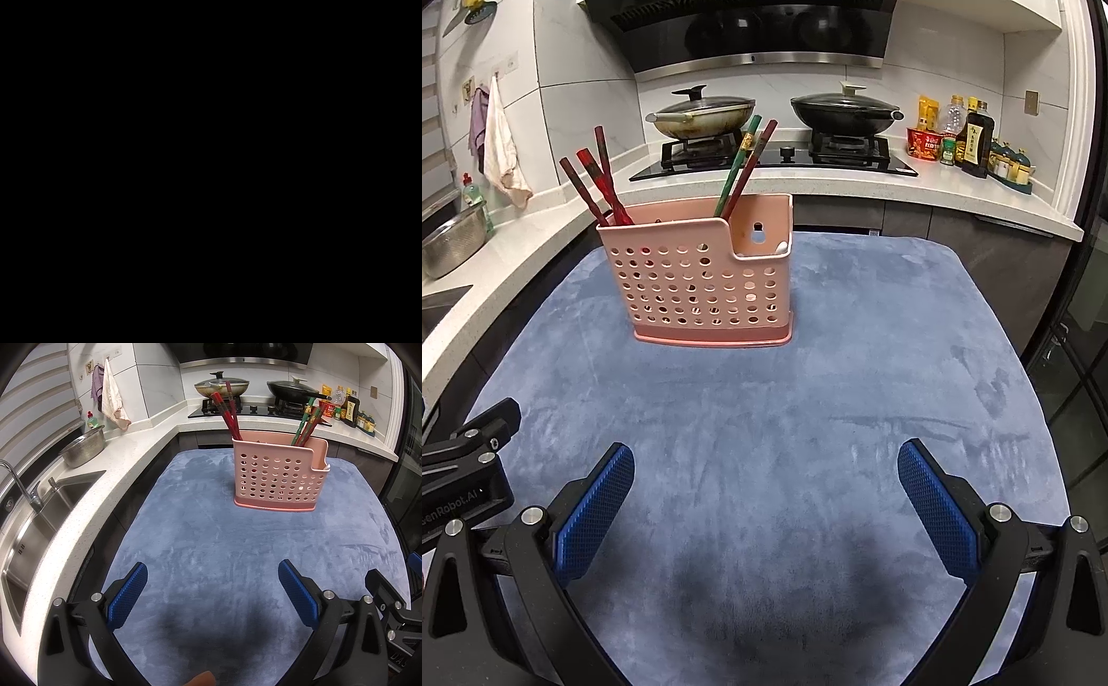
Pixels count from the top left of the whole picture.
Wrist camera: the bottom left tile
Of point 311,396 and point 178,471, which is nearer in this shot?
point 178,471

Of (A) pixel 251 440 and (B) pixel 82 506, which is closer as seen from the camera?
(A) pixel 251 440

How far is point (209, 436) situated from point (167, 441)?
0.682ft

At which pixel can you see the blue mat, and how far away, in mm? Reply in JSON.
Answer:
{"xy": [224, 548], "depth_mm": 281}

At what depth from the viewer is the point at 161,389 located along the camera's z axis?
691 mm

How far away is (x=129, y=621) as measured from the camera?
7.92 inches

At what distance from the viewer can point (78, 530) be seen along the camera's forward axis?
260 millimetres

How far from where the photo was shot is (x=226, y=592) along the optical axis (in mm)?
229

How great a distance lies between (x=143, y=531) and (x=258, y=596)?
0.26 meters

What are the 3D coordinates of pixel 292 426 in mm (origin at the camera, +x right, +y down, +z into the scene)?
(352, -381, 570)

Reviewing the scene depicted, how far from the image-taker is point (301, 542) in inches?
10.48

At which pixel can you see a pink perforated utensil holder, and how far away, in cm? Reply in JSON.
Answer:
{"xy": [279, 474], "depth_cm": 26.3}

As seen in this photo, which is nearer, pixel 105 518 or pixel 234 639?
pixel 234 639

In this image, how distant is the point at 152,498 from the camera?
39.6 centimetres

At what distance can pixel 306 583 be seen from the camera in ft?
0.24

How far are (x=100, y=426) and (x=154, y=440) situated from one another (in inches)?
15.16

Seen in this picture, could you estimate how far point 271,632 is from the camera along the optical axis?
6.90 inches

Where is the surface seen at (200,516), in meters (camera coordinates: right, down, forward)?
(-0.024, 0.004, 0.339)

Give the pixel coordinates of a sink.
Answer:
[39, 525]

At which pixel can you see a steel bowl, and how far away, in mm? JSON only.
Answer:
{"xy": [83, 449], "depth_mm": 503}

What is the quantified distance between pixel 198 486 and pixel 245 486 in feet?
0.46
